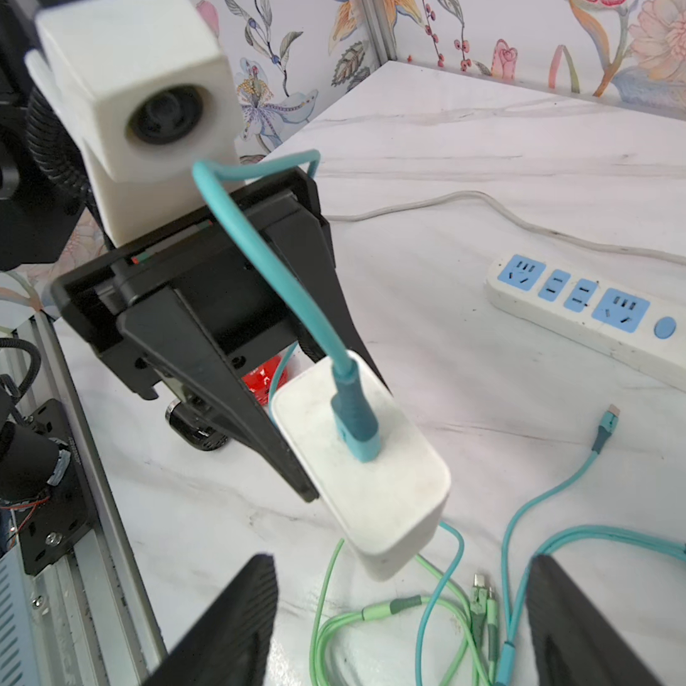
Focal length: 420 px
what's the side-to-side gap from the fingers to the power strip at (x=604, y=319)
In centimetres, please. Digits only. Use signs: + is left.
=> -16.4
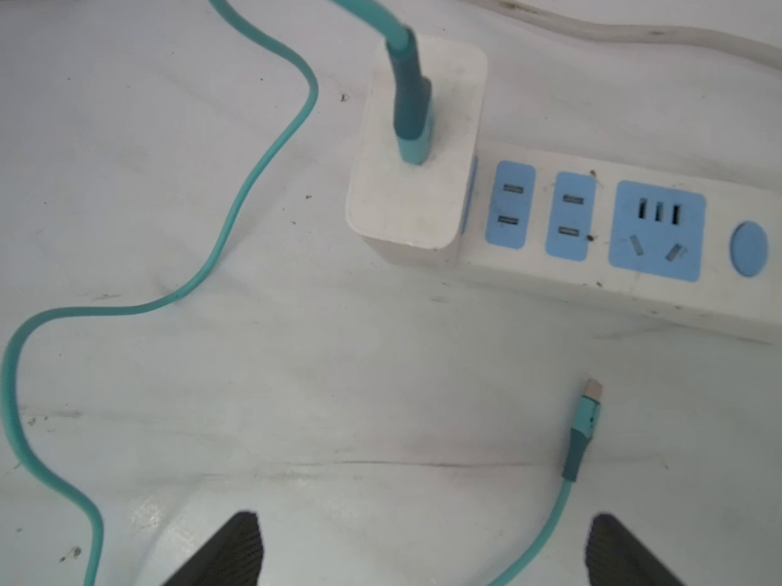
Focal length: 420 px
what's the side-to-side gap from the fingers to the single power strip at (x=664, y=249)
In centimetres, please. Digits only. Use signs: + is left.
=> -9.2
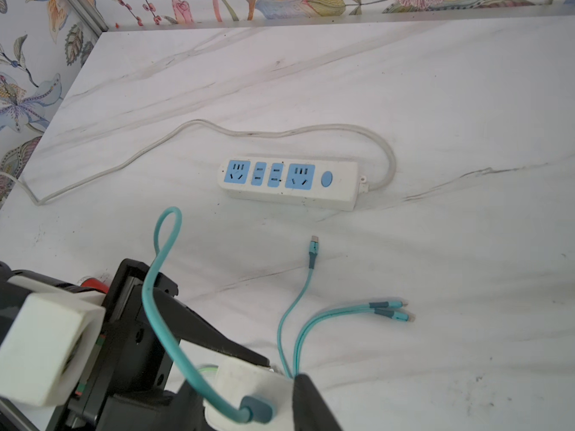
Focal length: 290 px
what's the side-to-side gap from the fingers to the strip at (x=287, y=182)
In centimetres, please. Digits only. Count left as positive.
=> -4.8
